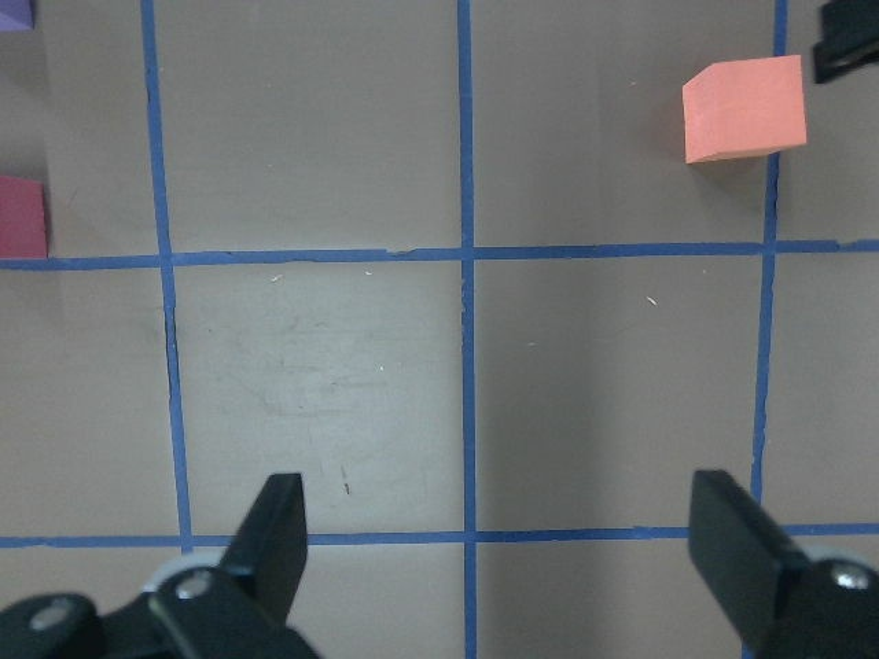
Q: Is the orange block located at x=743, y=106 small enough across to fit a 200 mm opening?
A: yes
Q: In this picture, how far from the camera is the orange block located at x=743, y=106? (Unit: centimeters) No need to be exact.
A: about 44 cm
